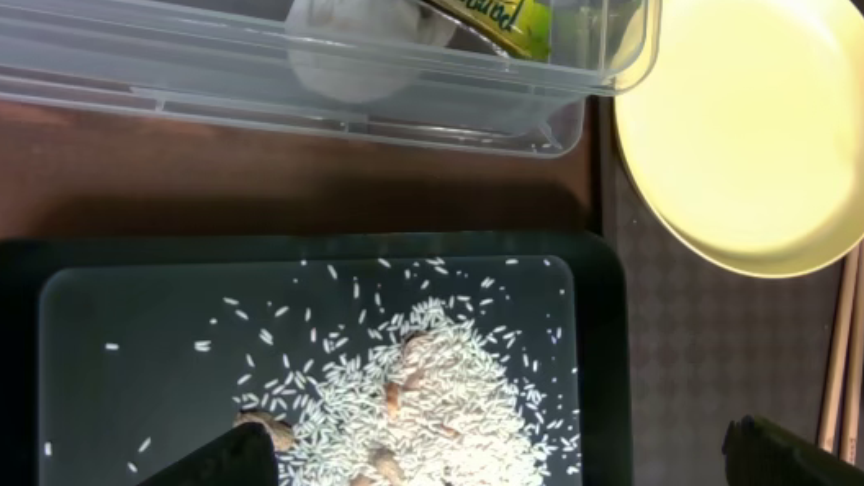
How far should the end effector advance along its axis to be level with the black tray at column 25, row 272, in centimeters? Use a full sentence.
Depth-wise, along the approach, the black tray at column 25, row 272 lies in front of the fingers by 12 centimeters.
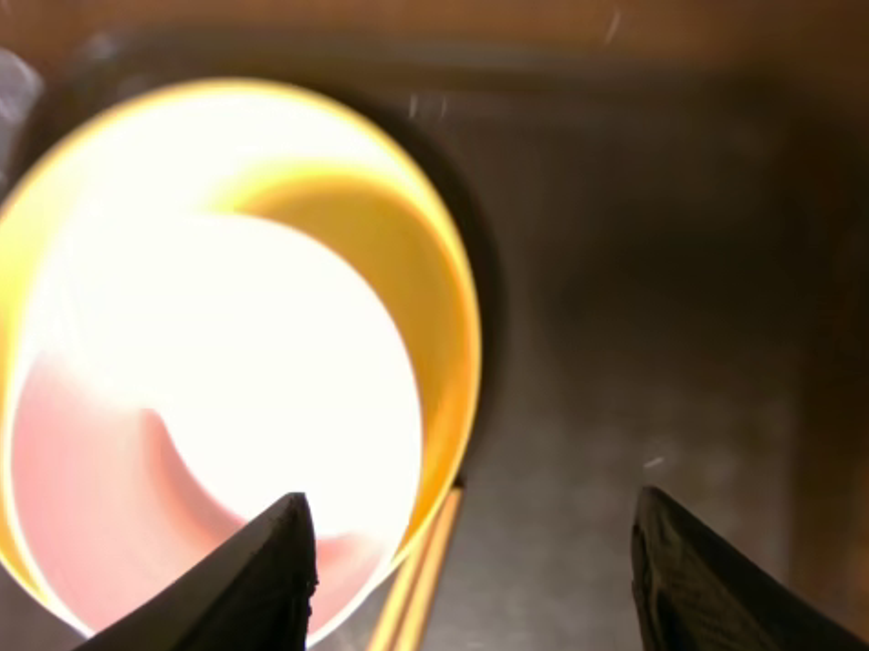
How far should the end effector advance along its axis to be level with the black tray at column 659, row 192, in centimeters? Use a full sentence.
Depth-wise, along the approach, the black tray at column 659, row 192 lies in front of the fingers by 13 centimeters.
